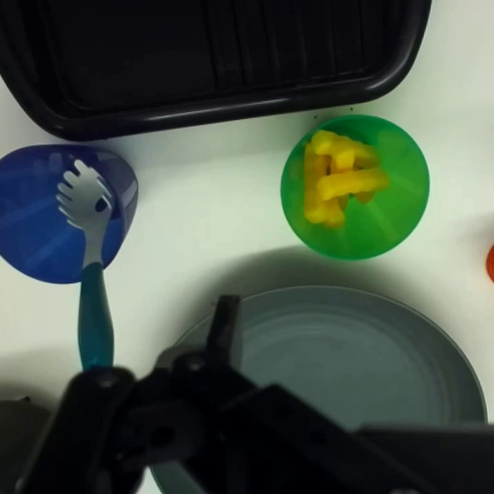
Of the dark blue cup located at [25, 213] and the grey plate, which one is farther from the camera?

The grey plate.

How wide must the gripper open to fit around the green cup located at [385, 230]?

0.083 m.

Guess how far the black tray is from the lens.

0.301 m.

